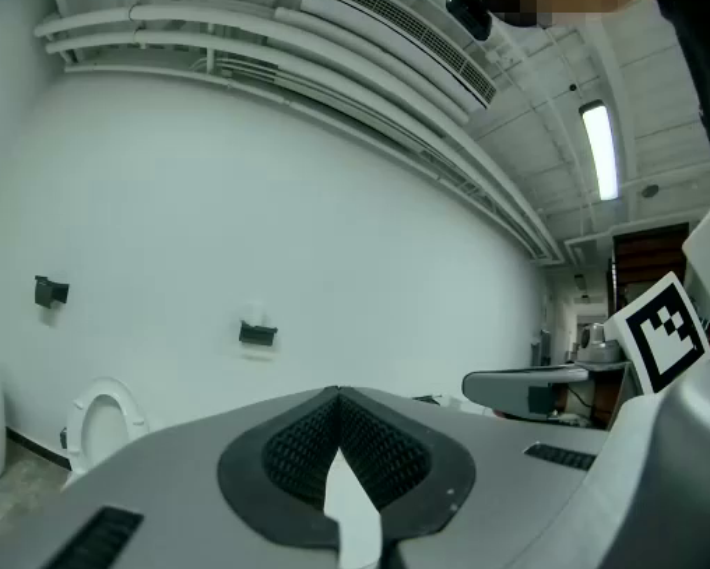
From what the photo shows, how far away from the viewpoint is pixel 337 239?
1305mm

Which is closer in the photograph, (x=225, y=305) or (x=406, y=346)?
(x=225, y=305)

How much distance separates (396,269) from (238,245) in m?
1.048

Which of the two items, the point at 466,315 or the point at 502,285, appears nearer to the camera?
the point at 466,315

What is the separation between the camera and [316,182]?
4.199 feet

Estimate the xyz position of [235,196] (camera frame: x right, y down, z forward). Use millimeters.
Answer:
(-654, -497, 1017)

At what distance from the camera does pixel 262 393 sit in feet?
3.189

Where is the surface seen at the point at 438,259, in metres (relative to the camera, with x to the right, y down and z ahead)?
(0.718, -0.218, 1.772)

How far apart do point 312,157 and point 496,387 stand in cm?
153.3

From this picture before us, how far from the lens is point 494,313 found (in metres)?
2.212

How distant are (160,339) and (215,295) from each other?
358 mm

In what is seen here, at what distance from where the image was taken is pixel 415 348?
1531 mm

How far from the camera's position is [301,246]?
1.181 m

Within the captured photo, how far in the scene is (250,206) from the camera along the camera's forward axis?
105.5 cm

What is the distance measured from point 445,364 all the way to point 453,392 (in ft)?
1.062

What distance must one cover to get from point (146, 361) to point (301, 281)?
91.8 centimetres

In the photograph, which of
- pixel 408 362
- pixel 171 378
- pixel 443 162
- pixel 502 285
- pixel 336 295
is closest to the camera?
pixel 171 378

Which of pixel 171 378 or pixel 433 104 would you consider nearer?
pixel 171 378

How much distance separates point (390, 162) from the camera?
5.411 ft

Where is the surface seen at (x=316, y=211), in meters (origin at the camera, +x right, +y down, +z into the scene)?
(-0.233, -0.453, 1.256)

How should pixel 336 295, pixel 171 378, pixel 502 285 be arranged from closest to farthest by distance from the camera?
1. pixel 171 378
2. pixel 336 295
3. pixel 502 285

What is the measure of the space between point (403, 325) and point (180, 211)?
1.550 m

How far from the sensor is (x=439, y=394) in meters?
1.627
